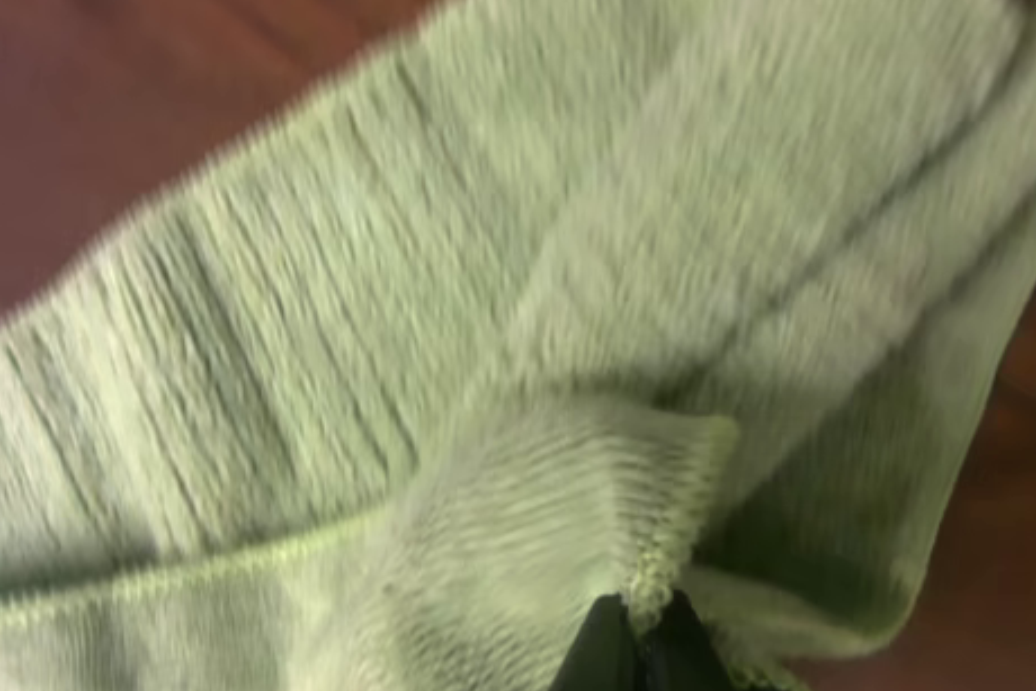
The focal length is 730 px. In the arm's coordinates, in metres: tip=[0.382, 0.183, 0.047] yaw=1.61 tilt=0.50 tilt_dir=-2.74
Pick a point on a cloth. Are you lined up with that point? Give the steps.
Cloth: pixel (505, 316)
Where the gripper would land: (681, 564)
Gap right in the picture ≈ -0.038 m
Gap up in the picture ≈ 0.051 m
Picture right, in the arm's axes = (cos(yaw), sin(yaw)) = (cos(1.61), sin(1.61)) = (-0.039, 0.999)
Picture up, in the arm's axes = (-sin(yaw), cos(yaw)) = (-0.999, -0.039)
Move = gap right × picture right + gap up × picture up = -0.038 × (-0.039, 0.999) + 0.051 × (-0.999, -0.039) = (-0.049, -0.040) m
New position = tip + move = (0.382, 0.183) + (-0.049, -0.040) = (0.333, 0.143) m
Length of the move = √((-0.049)² + (-0.040)²) = 0.063 m
Lined up (within 0.02 m)? 0.063 ≥ 0.02, so no
